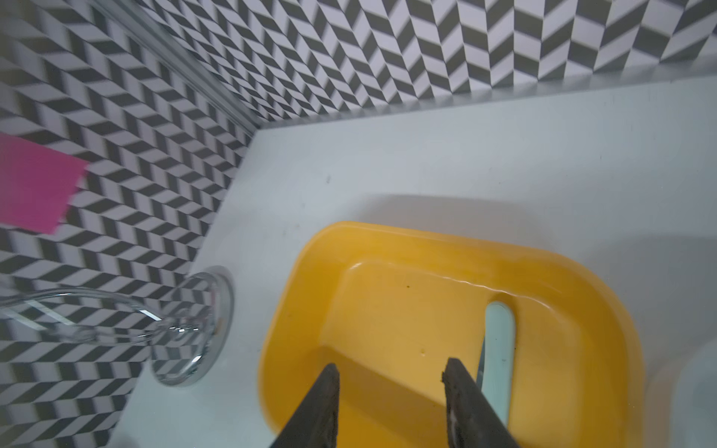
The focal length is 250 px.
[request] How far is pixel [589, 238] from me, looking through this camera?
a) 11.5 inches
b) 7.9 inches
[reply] b
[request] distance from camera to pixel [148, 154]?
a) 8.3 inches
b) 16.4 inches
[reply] b
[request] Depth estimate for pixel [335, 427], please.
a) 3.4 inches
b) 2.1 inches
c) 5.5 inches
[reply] a
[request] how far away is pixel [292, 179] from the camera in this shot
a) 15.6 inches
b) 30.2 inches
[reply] a
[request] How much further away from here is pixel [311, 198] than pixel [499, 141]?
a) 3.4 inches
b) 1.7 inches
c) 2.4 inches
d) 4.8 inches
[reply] a
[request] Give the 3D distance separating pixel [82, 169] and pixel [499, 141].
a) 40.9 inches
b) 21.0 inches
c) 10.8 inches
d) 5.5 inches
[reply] b
